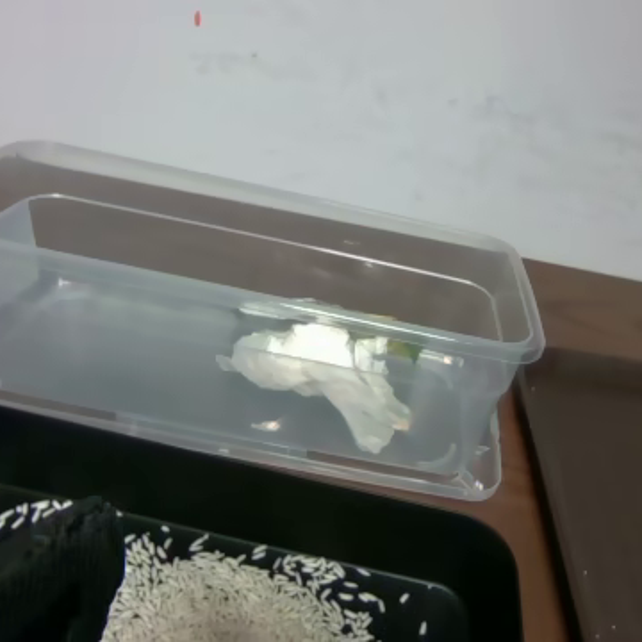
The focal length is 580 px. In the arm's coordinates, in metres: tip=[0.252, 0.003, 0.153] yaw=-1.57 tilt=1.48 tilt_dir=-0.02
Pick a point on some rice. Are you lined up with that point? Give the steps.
Rice: pixel (236, 598)
Where the gripper would land if lowered straight down: below the image
Offset right in the image ≈ -0.032 m
Offset up in the image ≈ 0.084 m
Image right, in the arm's axes = (cos(yaw), sin(yaw)) = (cos(-1.57), sin(-1.57)) = (0.001, -1.000)
Image up, in the arm's axes = (-sin(yaw), cos(yaw)) = (1.000, 0.001)
Move = offset right × image right + offset up × image up = -0.032 × (0.001, -1.000) + 0.084 × (1.000, 0.001) = (0.084, 0.032) m
New position = tip + move = (0.252, 0.003) + (0.084, 0.032) = (0.336, 0.035) m
Length of the move = √(0.084² + 0.032²) = 0.090 m
Lined up (within 0.02 m)? 0.090 ≥ 0.02, so no
